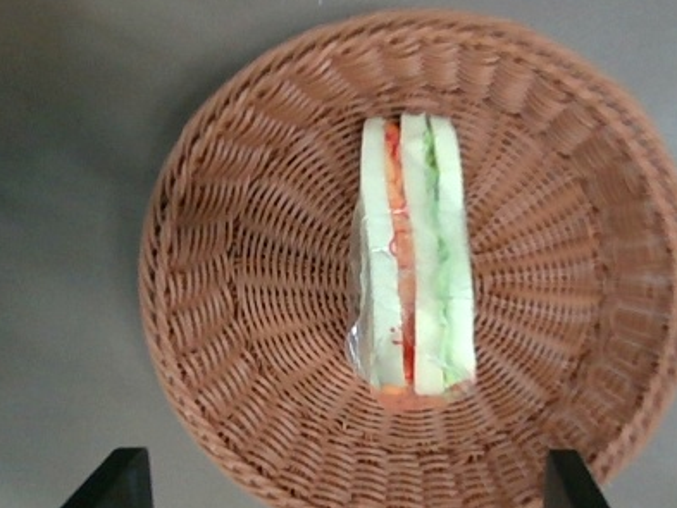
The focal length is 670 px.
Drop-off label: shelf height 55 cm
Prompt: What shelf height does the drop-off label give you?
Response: 55 cm

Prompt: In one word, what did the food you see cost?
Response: Unknown

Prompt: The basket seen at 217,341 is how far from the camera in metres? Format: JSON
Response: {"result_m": 0.399}

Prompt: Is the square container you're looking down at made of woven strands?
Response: It's woven, but round, not square.

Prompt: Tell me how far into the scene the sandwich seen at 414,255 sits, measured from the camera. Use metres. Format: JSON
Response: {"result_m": 0.304}

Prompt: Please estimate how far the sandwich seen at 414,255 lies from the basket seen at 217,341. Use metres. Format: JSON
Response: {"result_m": 0.149}

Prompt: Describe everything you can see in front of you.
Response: I'm looking down at a round, brown woven basket on a plain grey surface. A wrapped sandwich with white bread and red, orange and green fillings lies inside it. Two dark gripper tips show at the bottom edge of the view.

